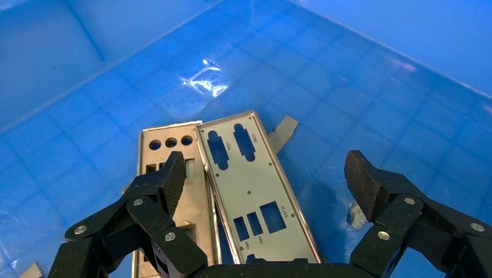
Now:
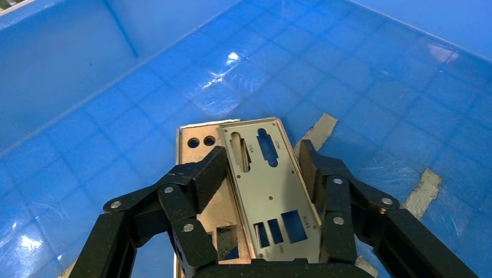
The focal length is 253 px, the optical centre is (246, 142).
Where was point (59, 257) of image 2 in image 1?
[13, 263]
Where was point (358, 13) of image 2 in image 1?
[321, 23]
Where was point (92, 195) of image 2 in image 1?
[52, 199]
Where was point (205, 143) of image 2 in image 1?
[167, 145]
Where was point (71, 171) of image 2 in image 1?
[30, 175]
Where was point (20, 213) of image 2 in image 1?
out of view
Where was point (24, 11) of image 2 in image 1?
out of view
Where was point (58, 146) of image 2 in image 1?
[17, 149]
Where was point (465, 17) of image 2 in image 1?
[412, 30]
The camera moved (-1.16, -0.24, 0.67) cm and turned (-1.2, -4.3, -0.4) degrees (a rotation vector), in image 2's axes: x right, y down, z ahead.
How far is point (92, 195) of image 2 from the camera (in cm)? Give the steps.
Same point in image 1: (52, 199)
Lens distortion: small
With the camera's turn undone = (52, 199) rotated by (1.2, 4.3, 0.4) degrees = (81, 189)
Shift in x = 81 − 92 = -11 px
Pixels from centre = 81 − 246 = -165 px
Depth = (focal length × move right − pixels from centre × move ahead) ÷ shift = (253 × (-1.16) − (-165) × 0.67) ÷ (-11) = (-293.48 − (-110.55)) ÷ (-11) = -182.93 ÷ (-11) = 16.6 cm
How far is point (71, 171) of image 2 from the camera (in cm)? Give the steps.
Same point in image 1: (30, 175)
Lens distortion: small
With the camera's turn undone = (30, 175) rotated by (1.2, 4.3, 0.4) degrees = (61, 167)
Shift in x = 61 − 71 = -10 px
Pixels from centre = 61 − 246 = -185 px
Depth = (focal length × move right − pixels from centre × move ahead) ÷ shift = (253 × (-1.16) − (-185) × 0.67) ÷ (-10) = (-293.48 − (-123.95)) ÷ (-10) = -169.53 ÷ (-10) = 17.0 cm
